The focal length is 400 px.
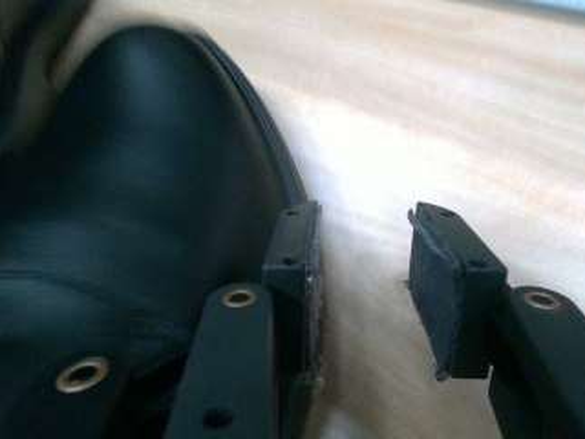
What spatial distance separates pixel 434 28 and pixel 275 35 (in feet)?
0.29

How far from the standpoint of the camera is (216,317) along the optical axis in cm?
7.0

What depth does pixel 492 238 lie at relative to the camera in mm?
143

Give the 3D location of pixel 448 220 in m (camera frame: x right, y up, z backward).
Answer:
(0.039, 0.000, -0.096)

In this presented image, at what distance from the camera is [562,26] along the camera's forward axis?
0.18 metres

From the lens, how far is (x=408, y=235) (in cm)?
15.2

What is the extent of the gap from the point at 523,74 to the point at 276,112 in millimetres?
118

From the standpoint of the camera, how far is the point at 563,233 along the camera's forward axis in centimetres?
13.7

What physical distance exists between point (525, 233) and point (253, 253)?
10.4cm

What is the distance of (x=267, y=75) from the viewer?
0.21 metres

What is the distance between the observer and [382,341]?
13.7 centimetres

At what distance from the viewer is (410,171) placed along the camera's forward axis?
165 mm

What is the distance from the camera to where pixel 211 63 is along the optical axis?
0.679 feet

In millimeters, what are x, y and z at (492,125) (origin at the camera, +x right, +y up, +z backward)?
(87, 41, -166)

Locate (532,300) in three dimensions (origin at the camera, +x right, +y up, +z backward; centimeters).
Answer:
(4.5, -1.5, -7.0)

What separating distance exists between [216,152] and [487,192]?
11.8 cm

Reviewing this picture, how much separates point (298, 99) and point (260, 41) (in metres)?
0.05

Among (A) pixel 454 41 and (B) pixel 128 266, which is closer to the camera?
(B) pixel 128 266

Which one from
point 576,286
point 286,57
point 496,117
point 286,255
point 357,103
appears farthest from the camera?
point 286,57

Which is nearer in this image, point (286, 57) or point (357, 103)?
point (357, 103)

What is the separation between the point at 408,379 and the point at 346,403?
22 mm

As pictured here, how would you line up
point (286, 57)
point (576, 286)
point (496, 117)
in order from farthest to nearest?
1. point (286, 57)
2. point (496, 117)
3. point (576, 286)

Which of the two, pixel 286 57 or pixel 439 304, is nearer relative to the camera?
pixel 439 304
